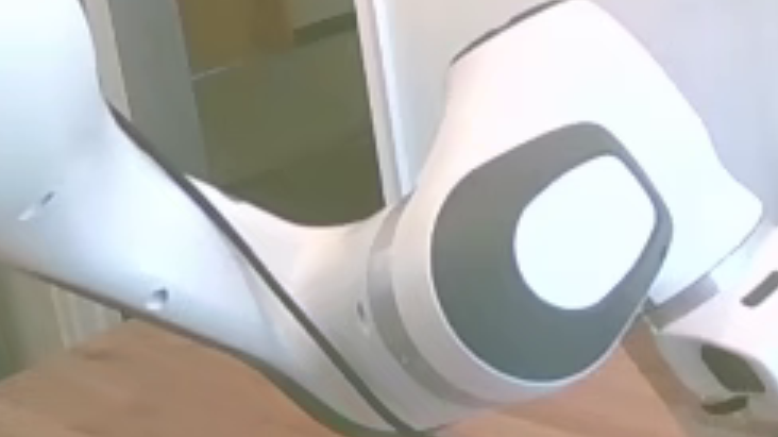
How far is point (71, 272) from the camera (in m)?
0.477
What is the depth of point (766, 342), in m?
0.470
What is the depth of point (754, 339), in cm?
47.6
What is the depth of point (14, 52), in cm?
38.3
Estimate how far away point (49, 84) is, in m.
0.397
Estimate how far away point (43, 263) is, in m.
0.462
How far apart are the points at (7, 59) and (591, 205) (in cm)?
21.2
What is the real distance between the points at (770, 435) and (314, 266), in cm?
21.1
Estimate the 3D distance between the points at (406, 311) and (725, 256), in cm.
14.0
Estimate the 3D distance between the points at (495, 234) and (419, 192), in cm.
4.5
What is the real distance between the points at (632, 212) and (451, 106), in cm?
8.8
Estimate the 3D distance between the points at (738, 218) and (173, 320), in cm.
23.7
